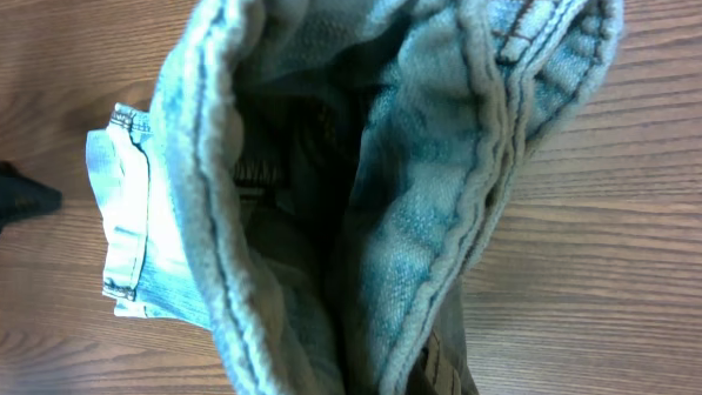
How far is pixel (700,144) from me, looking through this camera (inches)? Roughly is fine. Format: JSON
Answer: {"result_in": 10}
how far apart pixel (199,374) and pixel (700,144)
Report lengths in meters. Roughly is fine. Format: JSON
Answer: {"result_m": 0.48}
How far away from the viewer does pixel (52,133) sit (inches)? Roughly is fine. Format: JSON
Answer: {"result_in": 16}
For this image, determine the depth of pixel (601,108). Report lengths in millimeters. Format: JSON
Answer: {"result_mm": 270}
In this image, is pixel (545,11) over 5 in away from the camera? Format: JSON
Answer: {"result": false}
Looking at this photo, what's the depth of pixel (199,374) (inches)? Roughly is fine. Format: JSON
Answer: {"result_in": 16}
